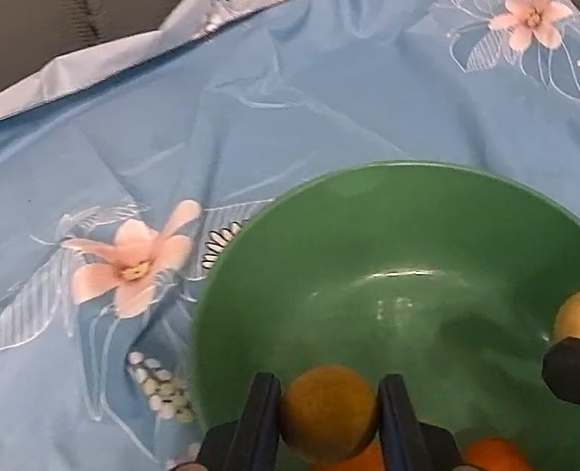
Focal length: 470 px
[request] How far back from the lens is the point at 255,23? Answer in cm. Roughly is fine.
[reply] The point at 255,23 lies at roughly 53 cm from the camera.
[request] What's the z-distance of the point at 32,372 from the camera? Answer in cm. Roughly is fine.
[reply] Measured from the camera, the point at 32,372 is 26 cm away.
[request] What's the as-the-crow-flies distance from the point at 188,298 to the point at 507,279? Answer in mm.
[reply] The vector from the point at 188,298 to the point at 507,279 has a length of 199 mm.
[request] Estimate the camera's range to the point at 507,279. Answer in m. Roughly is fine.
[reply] In camera coordinates, the point at 507,279 has a depth of 0.25 m.
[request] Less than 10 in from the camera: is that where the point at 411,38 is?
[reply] Nope.
